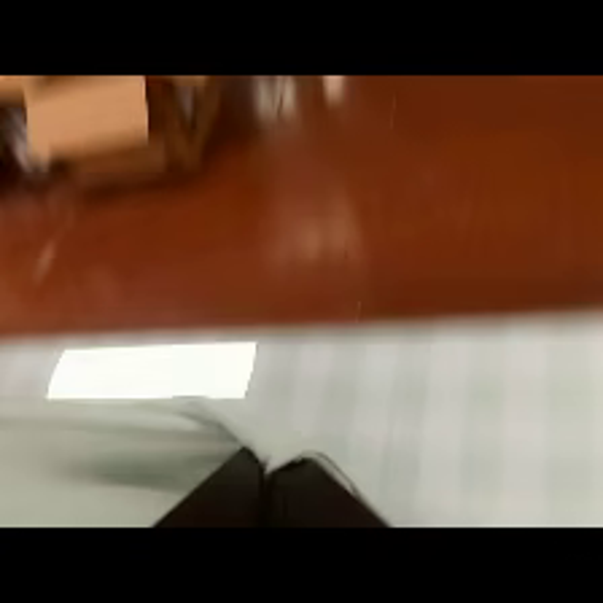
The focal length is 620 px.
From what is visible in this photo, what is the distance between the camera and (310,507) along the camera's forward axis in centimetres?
14.2

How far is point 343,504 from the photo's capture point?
0.471 ft

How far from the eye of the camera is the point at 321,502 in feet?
0.472

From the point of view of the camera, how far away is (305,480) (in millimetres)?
163

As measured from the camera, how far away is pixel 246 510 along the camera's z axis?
14.7cm

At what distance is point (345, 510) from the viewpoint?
0.140m
